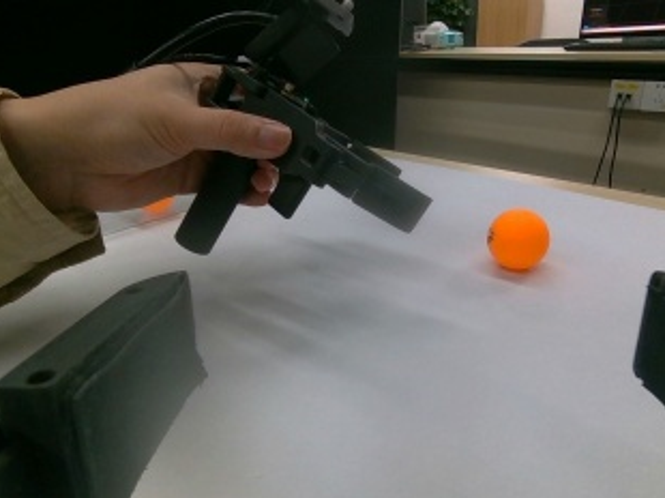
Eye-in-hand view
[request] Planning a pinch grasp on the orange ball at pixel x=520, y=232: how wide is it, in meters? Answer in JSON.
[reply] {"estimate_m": 0.038}
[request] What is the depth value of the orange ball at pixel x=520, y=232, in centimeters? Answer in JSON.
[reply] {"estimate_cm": 29.1}
